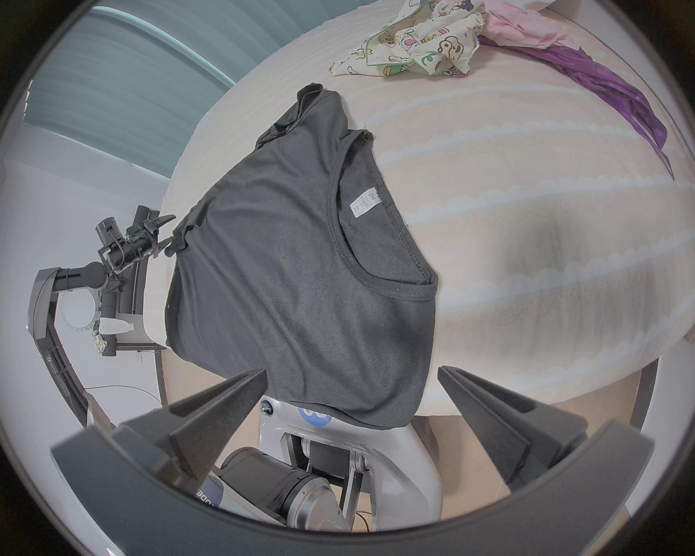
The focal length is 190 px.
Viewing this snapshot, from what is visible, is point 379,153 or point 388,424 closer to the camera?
point 388,424

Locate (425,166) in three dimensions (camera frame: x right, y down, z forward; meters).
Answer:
(0.077, -0.110, 0.159)

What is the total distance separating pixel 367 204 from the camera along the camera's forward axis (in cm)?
18.0

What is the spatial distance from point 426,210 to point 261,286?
0.204 metres

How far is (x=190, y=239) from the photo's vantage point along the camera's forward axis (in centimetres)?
36.1

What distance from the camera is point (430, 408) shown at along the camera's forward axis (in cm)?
12.9

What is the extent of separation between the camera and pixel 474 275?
0.129 meters

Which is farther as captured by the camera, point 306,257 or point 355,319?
point 306,257

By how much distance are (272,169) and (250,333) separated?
242 millimetres

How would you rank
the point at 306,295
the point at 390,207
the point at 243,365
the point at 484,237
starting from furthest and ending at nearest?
1. the point at 243,365
2. the point at 306,295
3. the point at 390,207
4. the point at 484,237

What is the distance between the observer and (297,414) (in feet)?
1.246

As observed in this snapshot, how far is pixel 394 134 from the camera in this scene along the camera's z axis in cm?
17.8

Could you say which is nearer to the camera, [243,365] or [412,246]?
[412,246]

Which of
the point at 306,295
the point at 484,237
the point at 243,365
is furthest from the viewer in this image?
the point at 243,365

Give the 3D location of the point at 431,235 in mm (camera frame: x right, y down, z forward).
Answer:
(72, -37, 150)

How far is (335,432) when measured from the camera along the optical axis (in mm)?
336

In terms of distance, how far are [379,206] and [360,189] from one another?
1.20 inches

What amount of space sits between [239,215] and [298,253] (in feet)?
0.551

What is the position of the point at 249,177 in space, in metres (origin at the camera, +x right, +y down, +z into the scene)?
(-0.172, -0.180, 0.286)

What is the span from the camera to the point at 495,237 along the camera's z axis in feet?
0.410

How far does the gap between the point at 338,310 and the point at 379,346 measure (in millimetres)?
50

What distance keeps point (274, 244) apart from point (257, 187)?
123 millimetres

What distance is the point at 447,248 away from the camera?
0.466 feet
